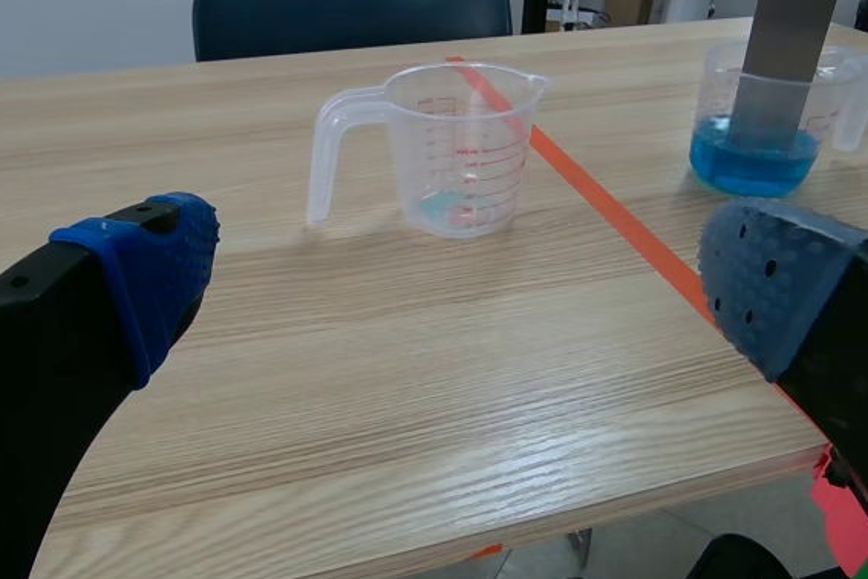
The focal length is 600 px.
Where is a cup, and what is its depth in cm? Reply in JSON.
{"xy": [450, 149], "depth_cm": 32.4}
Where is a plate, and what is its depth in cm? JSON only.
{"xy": [786, 45], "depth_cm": 36.8}
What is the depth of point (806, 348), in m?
0.09
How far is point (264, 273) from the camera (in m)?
0.34
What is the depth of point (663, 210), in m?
0.40
